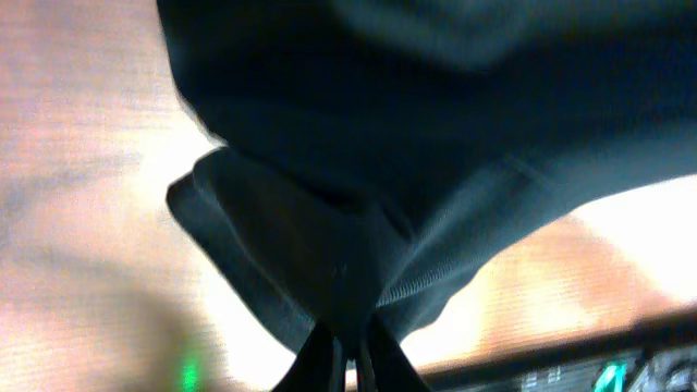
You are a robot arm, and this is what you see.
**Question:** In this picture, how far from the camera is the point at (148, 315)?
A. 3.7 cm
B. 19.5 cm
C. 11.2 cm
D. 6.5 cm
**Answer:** B

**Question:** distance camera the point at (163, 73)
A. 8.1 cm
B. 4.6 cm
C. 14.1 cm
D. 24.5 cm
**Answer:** C

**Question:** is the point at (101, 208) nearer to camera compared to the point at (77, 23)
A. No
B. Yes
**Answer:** A

